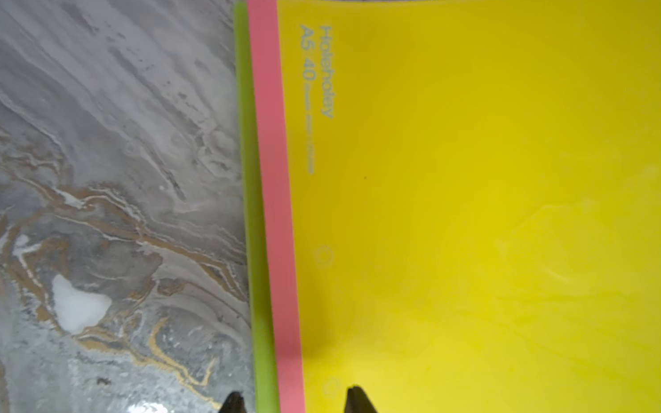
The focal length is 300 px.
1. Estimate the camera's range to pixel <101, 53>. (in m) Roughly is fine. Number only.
0.10
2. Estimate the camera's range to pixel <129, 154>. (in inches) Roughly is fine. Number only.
4
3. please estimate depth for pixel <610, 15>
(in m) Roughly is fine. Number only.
0.12
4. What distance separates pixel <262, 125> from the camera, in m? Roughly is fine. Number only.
0.10
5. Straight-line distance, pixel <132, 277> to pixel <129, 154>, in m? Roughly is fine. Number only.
0.04
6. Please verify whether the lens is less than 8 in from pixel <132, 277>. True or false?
true
